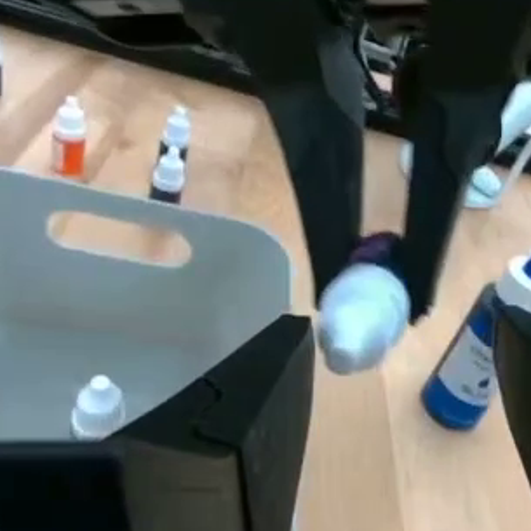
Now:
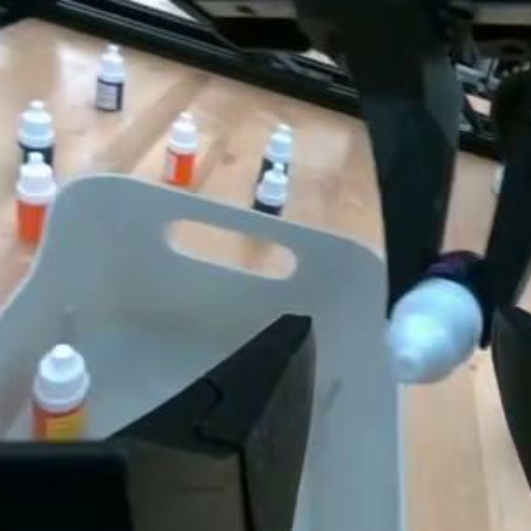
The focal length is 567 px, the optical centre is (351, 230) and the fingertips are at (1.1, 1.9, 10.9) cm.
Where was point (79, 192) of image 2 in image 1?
out of view
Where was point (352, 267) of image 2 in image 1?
[254, 253]
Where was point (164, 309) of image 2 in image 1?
[50, 307]
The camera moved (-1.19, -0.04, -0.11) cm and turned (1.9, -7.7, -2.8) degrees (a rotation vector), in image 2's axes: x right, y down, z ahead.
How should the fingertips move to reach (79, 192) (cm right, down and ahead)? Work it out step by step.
In image 1: out of view, so can't triangulate
Depth ≈ 21.9 cm
Right of the camera = (x - centre x) * depth / focal length = (79 - 351) * 21.9 / 567 = -10.5 cm
Down from the camera = (y - centre y) * depth / focal length = (192 - 230) * 21.9 / 567 = -1.5 cm
Offset = (right, down, depth) - fingertips = (-10.5, -1.5, 21.9) - (1.1, 1.9, 10.9) = (-11.6, -3.4, 11.0) cm
Between the fingers? no
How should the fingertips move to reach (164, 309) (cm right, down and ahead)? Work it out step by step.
In image 1: (50, 307)
Lens distortion: small
Without the rotation = (50, 307) rotated by (-1.9, 7.7, 2.8) degrees = (137, 309)
Parallax in x = 137 - 164 = -27 px
Pixels from centre = 137 - 351 = -214 px
Depth = (focal length * move right - pixels from centre * move ahead) / parallax = (567 * (-1.19) - (-214) * (-0.11)) / (-27) = (-674.73 - 23.54) / (-27) = -698.27 / (-27) = 25.9 cm
Right of the camera = (x - centre x) * depth / focal length = (164 - 351) * 25.9 / 567 = -8.5 cm
Down from the camera = (y - centre y) * depth / focal length = (309 - 230) * 25.9 / 567 = 3.6 cm
Offset = (right, down, depth) - fingertips = (-8.5, 3.6, 25.9) - (1.1, 1.9, 10.9) = (-9.6, 1.7, 15.0) cm
Between the fingers? no
